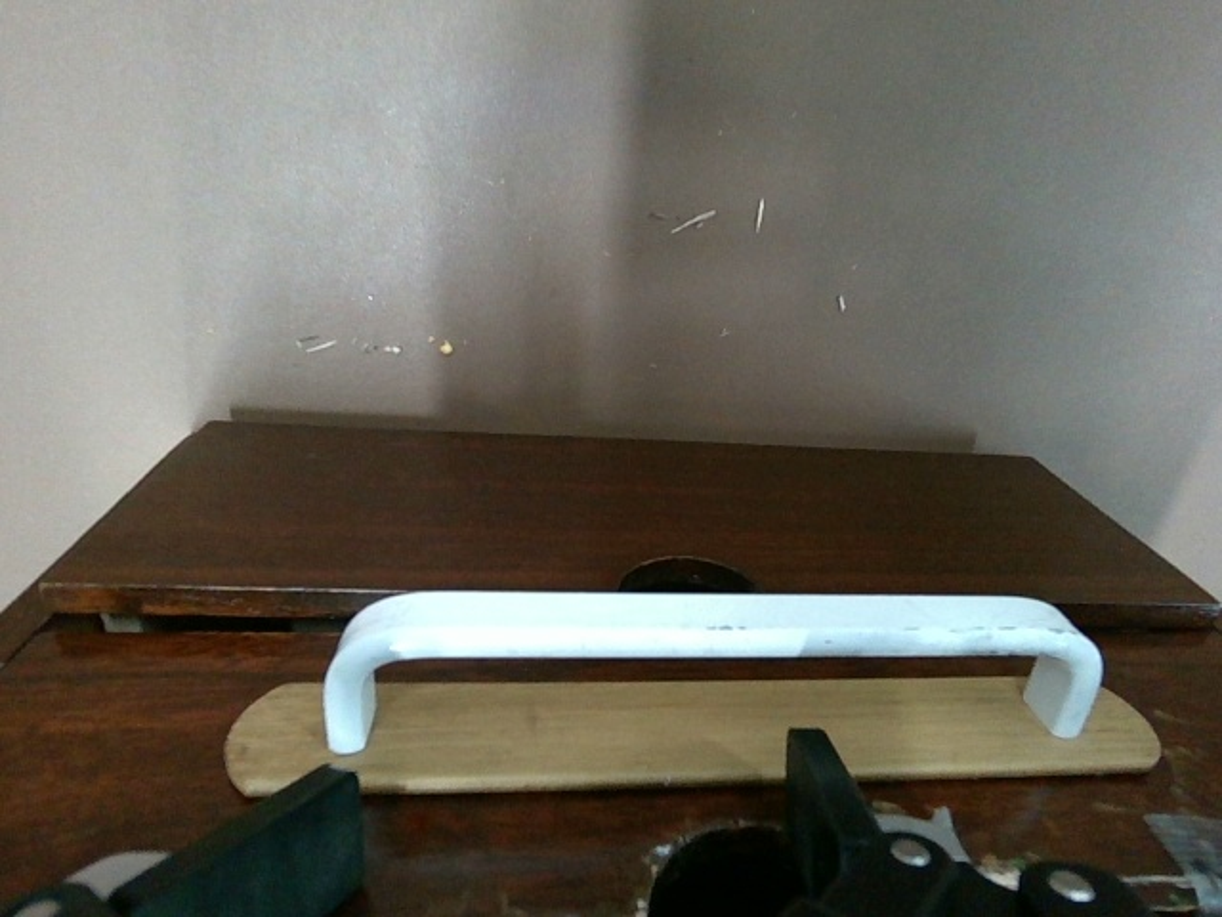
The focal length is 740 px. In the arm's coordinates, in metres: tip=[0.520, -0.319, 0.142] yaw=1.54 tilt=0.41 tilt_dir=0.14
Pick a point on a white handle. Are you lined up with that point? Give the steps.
White handle: pixel (417, 625)
Spot straight below the gripper: (560, 446)
Offset right in the image ~ -0.027 m
Offset up in the image ~ 0.040 m, after correcting for the viewing angle (in raw pixels, the point is below the landing spot)
Image right, in the arm's axes = (cos(yaw), sin(yaw)) = (cos(1.54), sin(1.54)) = (0.031, 1.000)
Image up, in the arm's axes = (-sin(yaw), cos(yaw)) = (-1.000, 0.031)
Move = offset right * image right + offset up * image up = -0.027 * (0.031, 1.000) + 0.040 * (-1.000, 0.031) = (-0.041, -0.026) m
Goal = tip + move = (0.520, -0.319) + (-0.041, -0.026) = (0.479, -0.345) m
Distance to move = sqrt((-0.041)**2 + (-0.026)**2) = 0.049 m
Lined up (within 0.02 m)? 0.049 >= 0.02, so no
